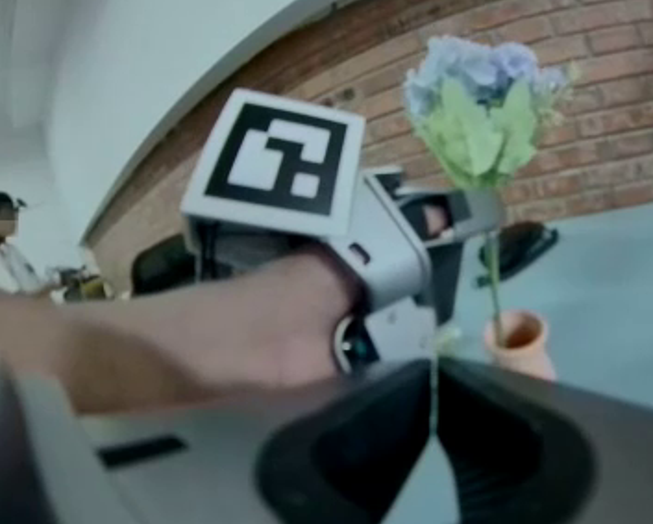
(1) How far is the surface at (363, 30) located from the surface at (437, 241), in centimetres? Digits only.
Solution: 69.0
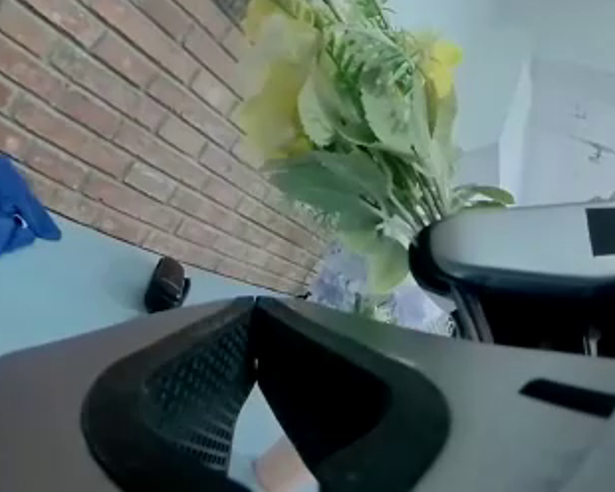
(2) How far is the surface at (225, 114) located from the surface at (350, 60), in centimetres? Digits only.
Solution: 56.5
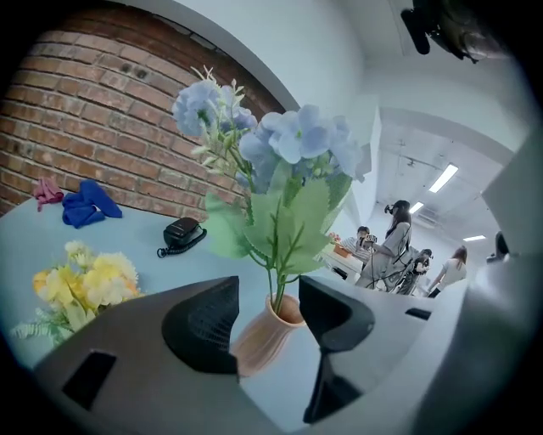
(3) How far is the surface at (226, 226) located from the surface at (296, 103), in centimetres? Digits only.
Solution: 64.2
